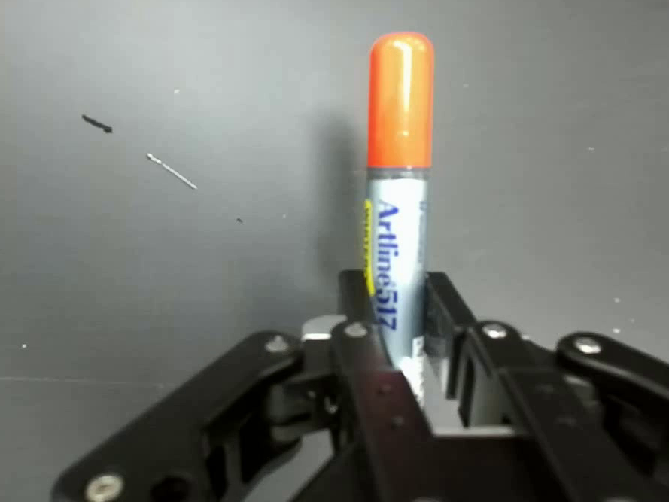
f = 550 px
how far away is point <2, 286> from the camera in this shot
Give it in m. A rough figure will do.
0.20 metres.

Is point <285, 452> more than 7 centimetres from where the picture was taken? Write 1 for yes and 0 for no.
1

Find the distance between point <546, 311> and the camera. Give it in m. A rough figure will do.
0.24 metres.

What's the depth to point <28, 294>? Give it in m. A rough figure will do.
0.20 metres.

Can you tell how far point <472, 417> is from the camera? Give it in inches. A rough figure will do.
5 inches.

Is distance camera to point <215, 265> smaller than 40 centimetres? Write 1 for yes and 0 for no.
1

